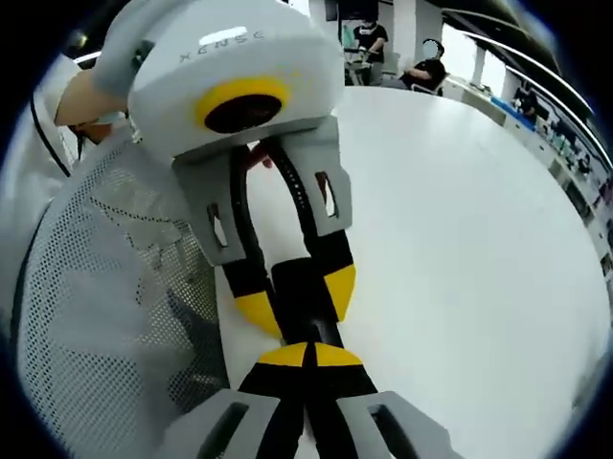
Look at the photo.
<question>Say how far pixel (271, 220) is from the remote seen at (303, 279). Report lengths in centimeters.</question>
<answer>8.3</answer>
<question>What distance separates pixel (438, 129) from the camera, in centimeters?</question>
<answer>34.1</answer>
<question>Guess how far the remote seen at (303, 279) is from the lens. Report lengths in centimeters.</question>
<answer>15.2</answer>
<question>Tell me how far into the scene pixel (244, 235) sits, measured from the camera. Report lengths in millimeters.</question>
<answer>110</answer>
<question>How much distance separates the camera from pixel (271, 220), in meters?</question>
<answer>0.207</answer>
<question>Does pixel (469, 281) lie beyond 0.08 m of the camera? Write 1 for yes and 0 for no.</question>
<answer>1</answer>
